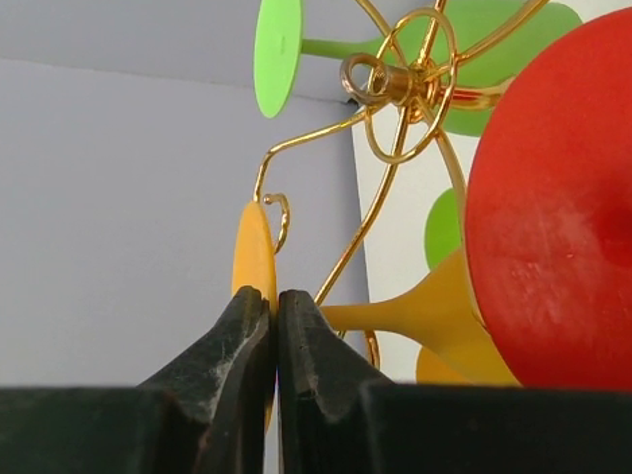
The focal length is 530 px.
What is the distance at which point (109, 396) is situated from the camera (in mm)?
32

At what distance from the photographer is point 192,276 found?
77.3 centimetres

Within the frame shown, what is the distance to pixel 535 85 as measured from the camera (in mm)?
110

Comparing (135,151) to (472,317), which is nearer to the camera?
(472,317)

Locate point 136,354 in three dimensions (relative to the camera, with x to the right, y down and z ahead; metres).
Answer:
(-0.246, 0.162, 0.710)

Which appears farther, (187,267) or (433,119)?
(187,267)

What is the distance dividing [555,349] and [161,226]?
72.9 centimetres

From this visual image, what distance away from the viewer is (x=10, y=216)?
69.0 centimetres

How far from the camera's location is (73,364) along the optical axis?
0.67m

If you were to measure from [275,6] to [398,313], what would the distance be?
18.1 cm

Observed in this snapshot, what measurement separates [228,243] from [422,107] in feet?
2.12

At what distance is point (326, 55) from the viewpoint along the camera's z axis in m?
0.27

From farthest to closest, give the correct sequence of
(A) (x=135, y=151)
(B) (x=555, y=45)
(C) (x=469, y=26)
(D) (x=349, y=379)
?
(A) (x=135, y=151), (C) (x=469, y=26), (B) (x=555, y=45), (D) (x=349, y=379)

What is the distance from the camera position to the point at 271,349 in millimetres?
114

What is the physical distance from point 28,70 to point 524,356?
33.21 inches

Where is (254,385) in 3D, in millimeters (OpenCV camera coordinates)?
(-10, 23, 81)

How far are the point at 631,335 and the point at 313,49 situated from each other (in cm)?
21.2

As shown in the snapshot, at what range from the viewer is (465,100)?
0.691 ft

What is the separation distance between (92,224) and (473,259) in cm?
70.8

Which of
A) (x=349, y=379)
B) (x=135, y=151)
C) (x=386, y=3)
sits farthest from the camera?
(x=135, y=151)

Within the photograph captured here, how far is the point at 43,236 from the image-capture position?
70.1 cm

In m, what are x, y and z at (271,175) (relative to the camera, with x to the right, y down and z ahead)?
(-0.075, -0.102, 0.878)

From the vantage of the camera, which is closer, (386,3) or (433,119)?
(433,119)
